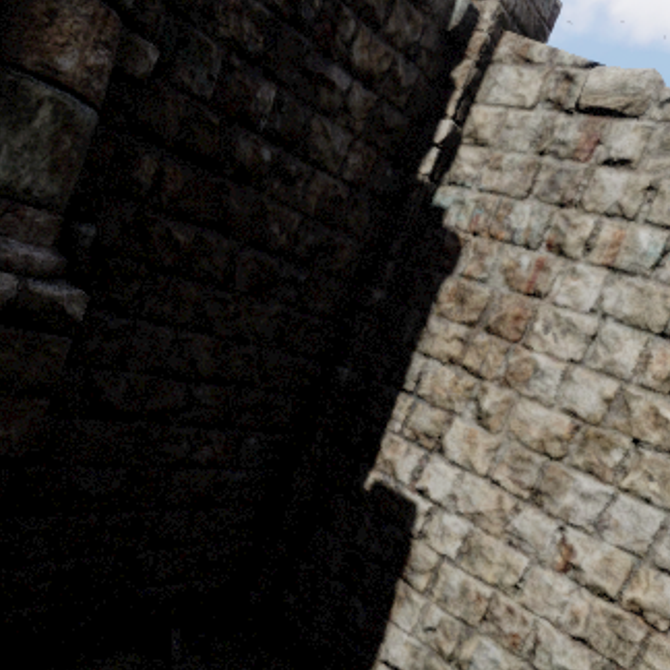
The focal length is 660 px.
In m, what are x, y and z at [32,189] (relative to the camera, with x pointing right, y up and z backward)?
(-1.90, 0.90, -4.12)

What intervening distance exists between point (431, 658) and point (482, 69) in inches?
257

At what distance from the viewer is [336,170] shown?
7070 millimetres

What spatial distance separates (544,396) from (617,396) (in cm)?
66

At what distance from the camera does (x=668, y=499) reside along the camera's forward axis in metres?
5.87

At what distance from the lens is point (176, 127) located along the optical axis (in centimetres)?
553

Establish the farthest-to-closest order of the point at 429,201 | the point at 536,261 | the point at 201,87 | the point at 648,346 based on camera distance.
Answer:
1. the point at 429,201
2. the point at 536,261
3. the point at 648,346
4. the point at 201,87

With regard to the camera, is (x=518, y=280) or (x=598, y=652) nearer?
(x=598, y=652)

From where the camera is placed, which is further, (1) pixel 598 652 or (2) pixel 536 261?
(2) pixel 536 261

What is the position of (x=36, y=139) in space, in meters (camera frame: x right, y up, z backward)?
(-1.85, 1.18, -4.08)

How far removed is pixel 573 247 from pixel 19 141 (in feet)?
16.9

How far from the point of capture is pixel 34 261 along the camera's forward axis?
13.7ft

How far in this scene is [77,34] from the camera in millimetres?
4113

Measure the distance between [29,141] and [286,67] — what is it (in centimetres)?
283

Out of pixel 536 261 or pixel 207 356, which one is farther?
pixel 536 261

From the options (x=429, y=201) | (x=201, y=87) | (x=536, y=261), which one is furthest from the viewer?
(x=429, y=201)

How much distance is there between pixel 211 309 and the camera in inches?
250

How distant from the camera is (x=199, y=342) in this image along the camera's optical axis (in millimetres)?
6362

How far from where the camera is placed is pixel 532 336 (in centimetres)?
691

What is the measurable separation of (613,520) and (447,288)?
2968 mm

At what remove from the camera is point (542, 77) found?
753cm

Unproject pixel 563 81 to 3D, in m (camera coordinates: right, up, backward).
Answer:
(2.35, 2.61, -7.38)

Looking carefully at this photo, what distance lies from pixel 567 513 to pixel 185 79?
5.14 metres
